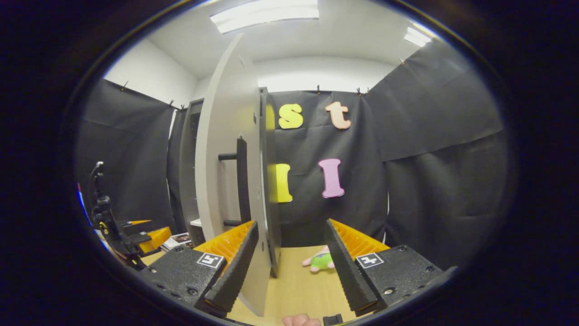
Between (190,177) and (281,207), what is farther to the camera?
(281,207)

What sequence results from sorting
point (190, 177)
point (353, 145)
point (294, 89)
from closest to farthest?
point (190, 177), point (353, 145), point (294, 89)

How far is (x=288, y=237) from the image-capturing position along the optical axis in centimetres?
100.8

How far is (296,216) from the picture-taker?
3.368 feet

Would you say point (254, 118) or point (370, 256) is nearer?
point (370, 256)

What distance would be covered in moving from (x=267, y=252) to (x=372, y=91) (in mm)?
1427

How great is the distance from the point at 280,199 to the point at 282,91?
1.09 metres

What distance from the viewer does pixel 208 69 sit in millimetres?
1425

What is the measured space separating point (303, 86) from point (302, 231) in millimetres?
1435

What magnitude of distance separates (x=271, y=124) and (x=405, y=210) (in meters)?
1.07

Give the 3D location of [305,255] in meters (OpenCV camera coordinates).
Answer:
(0.101, 0.681, 0.799)

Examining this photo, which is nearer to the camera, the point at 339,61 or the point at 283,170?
the point at 283,170

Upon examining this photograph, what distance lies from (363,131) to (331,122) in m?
0.28

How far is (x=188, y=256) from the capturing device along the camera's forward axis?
0.182 feet

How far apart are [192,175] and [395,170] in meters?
1.26

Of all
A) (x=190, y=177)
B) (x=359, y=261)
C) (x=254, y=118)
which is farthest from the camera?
(x=190, y=177)

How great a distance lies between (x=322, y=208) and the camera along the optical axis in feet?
3.35

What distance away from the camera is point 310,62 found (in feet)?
4.20

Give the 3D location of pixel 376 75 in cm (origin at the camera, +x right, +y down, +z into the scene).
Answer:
(101.2, -121.0, 115.7)

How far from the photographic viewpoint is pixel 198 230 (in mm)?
548

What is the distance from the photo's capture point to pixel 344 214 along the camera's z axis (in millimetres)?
998

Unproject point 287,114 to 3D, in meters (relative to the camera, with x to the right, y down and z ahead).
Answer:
(-0.025, -0.480, 1.125)

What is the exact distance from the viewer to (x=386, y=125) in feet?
2.84
